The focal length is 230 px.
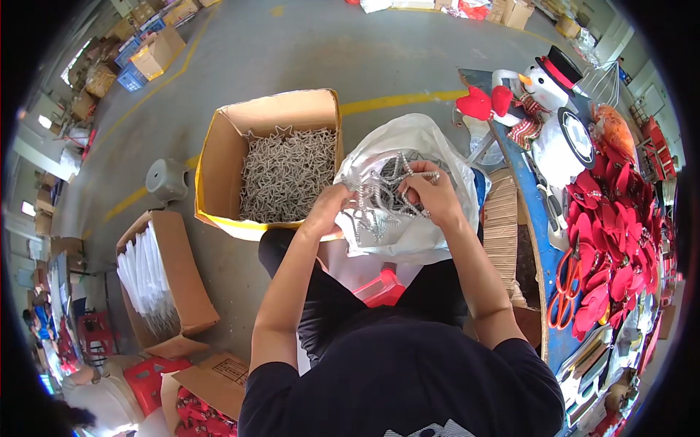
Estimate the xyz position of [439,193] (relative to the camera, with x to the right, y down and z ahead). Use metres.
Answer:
(0.142, -0.044, 0.326)

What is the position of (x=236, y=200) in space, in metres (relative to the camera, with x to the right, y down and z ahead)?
(-0.518, -0.101, 0.958)

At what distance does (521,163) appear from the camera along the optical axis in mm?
403

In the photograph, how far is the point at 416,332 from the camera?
10.47 inches

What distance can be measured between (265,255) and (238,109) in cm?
63.1

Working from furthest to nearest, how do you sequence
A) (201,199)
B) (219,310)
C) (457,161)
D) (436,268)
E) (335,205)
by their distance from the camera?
1. (219,310)
2. (201,199)
3. (436,268)
4. (457,161)
5. (335,205)

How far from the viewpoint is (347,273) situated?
105.5 cm

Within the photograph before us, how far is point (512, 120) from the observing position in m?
0.40

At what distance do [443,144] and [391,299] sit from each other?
43.1 cm

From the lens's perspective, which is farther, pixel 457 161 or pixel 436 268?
pixel 436 268

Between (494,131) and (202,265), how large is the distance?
1398 mm

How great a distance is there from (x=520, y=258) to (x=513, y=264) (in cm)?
35.8

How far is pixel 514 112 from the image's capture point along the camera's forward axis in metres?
0.44

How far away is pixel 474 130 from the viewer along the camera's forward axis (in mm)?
1058

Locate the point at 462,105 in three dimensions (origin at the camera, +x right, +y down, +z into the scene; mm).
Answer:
(271, -276, 428)

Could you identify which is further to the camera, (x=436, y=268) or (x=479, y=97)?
(x=436, y=268)

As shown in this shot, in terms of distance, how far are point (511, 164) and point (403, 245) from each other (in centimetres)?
33.6

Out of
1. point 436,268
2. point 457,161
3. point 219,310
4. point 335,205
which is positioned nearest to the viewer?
point 335,205

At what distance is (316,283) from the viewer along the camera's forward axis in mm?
551

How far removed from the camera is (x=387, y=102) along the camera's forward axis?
1.12m

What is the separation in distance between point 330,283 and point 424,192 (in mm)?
337

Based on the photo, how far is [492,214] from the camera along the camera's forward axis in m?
0.72
